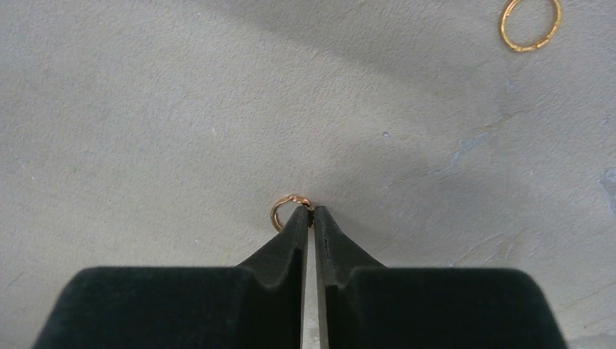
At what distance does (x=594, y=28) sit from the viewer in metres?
0.12

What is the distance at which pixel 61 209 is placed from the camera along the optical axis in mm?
155

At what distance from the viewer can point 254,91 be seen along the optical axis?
13.0cm

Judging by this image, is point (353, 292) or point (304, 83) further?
point (304, 83)

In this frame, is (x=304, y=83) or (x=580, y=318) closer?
(x=304, y=83)

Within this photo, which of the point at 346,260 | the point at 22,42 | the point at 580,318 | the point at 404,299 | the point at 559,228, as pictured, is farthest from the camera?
the point at 580,318

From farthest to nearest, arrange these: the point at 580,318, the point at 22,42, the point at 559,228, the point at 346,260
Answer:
1. the point at 580,318
2. the point at 559,228
3. the point at 22,42
4. the point at 346,260

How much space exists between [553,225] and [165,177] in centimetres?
18.9

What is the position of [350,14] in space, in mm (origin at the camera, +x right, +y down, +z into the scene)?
(14, -62, 118)

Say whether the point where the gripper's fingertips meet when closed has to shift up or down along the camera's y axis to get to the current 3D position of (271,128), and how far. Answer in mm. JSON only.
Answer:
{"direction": "up", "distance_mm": 37}

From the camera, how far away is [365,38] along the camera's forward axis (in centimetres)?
12.1

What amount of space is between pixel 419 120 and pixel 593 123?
0.244ft

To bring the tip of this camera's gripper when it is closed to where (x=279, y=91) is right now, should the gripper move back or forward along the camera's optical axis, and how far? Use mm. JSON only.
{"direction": "back", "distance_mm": 20}

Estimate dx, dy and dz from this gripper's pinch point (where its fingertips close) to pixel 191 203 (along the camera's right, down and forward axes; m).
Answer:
(-0.057, -0.004, 0.002)

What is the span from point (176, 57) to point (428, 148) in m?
0.11

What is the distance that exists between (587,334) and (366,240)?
0.483 feet

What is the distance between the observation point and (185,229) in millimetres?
158

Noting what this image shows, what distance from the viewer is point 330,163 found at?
5.60 inches

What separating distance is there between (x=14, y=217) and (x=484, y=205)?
0.23 m

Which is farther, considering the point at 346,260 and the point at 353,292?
the point at 346,260

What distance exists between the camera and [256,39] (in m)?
0.12

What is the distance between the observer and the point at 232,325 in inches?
1.22

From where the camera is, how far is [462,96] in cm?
12.9

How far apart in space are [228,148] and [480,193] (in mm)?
118

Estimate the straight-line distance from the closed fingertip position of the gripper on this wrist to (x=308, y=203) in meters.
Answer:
0.004

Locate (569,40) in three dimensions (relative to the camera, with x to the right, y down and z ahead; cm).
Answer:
(9.9, -5.4, 12.0)

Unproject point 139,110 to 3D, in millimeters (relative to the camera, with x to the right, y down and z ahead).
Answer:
(-75, -29, 134)
